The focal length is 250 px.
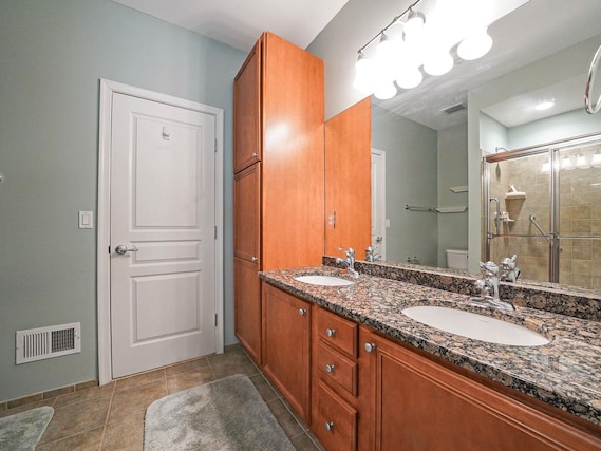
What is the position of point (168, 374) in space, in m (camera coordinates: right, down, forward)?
(-0.96, 1.10, 1.86)

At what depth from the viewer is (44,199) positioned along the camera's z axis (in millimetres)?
1651

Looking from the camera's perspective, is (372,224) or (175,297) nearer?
(372,224)

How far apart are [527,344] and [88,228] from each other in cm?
239

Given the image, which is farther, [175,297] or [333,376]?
[175,297]

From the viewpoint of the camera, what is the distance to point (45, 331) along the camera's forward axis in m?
1.64

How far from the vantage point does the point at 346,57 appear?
5.88 ft

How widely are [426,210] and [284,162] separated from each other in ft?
3.31

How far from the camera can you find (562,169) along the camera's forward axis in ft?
2.75

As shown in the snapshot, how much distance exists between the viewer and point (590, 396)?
0.40 m

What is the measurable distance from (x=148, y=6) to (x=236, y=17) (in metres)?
0.62

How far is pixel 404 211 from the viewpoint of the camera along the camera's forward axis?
1426 millimetres

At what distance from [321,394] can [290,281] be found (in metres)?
0.54

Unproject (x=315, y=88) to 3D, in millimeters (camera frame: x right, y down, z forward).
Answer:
(124, -1094, 1968)

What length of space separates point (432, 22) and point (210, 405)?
244cm

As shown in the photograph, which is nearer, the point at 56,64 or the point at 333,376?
the point at 333,376

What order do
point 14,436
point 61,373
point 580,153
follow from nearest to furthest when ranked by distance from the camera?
point 580,153 < point 14,436 < point 61,373

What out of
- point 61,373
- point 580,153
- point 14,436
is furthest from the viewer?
point 61,373

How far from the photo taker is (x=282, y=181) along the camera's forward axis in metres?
1.78

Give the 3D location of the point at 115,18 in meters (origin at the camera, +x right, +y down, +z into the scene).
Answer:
(-1.32, -1.49, 1.84)

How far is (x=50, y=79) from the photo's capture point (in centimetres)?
167

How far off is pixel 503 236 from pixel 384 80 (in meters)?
1.11

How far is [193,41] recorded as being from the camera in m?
2.09
